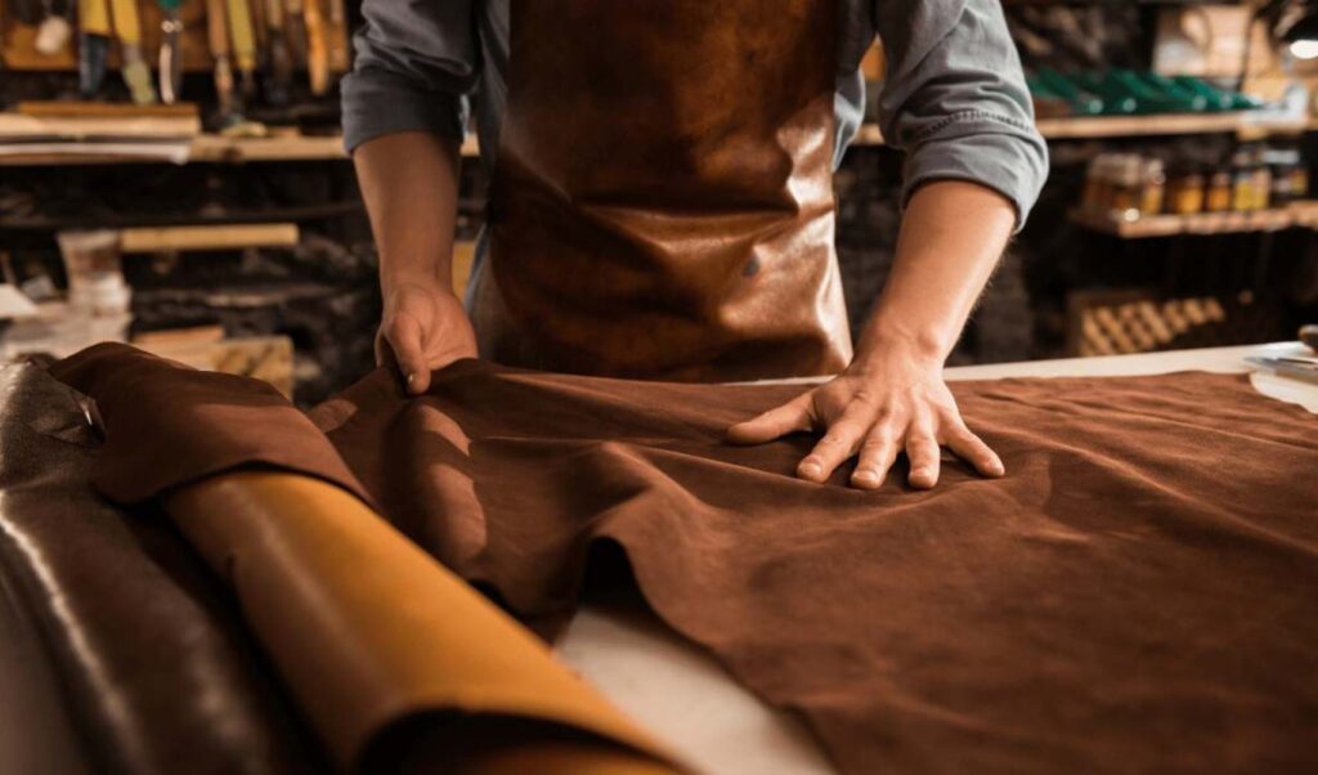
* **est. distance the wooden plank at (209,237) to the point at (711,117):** 1.31 m
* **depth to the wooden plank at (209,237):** 2.35 m
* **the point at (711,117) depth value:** 1.27 m
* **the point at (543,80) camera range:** 1.30 m
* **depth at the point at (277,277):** 2.55 m
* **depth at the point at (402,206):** 1.32 m
